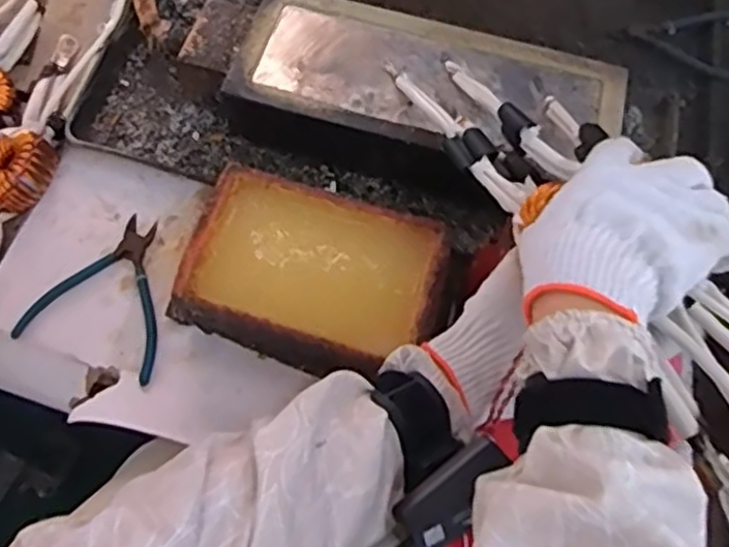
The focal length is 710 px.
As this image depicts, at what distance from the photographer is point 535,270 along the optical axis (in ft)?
1.265

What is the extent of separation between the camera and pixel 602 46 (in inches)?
30.64

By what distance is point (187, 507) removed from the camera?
318mm

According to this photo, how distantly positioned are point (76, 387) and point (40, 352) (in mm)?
42

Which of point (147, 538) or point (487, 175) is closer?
point (147, 538)

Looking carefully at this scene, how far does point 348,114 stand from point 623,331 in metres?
0.343

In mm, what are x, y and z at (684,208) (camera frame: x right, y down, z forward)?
(169, -36, 395)

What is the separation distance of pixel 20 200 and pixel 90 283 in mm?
109

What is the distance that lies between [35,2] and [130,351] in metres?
0.414

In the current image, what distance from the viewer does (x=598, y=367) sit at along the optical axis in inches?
12.86

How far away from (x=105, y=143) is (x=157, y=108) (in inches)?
2.51

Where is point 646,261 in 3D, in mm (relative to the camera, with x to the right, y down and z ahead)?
(140, -8, 371)

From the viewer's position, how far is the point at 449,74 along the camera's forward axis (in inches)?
25.08

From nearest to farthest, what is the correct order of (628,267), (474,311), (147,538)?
1. (147,538)
2. (628,267)
3. (474,311)

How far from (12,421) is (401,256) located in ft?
1.453

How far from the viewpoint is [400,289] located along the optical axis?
56.6 centimetres

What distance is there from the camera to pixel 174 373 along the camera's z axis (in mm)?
590

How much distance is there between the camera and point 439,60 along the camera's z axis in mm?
645

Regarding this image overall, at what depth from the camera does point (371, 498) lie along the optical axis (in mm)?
380

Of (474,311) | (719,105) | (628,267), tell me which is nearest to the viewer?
(628,267)

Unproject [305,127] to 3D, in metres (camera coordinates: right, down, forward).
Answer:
(-0.058, -0.142, 0.676)

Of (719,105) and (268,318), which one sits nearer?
(268,318)

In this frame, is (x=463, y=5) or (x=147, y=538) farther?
(x=463, y=5)
